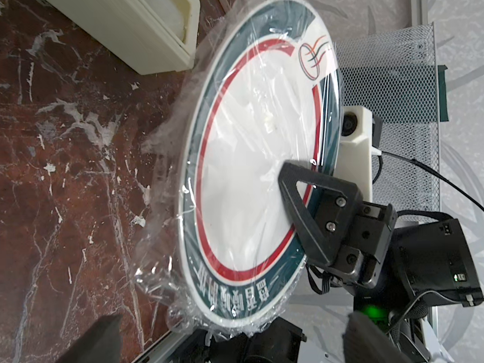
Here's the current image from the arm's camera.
The distance separating the plate at <245, 173> from the fingertips is 90 millimeters.
